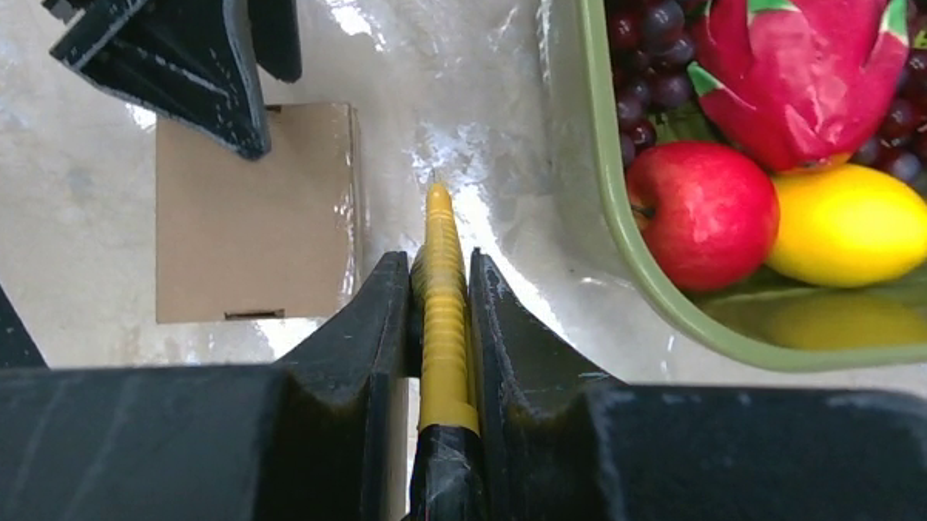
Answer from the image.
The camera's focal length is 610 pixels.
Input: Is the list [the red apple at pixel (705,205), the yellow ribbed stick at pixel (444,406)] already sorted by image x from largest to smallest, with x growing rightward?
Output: Yes
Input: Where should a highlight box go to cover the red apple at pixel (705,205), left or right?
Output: Right
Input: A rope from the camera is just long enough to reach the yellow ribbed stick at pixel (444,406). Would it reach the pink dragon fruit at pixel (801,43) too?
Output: No
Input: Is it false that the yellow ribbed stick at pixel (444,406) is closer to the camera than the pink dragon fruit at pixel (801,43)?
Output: No
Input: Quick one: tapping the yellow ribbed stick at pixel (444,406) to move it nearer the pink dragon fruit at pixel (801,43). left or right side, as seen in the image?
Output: Left
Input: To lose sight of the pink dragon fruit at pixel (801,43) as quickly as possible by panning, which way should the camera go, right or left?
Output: Left
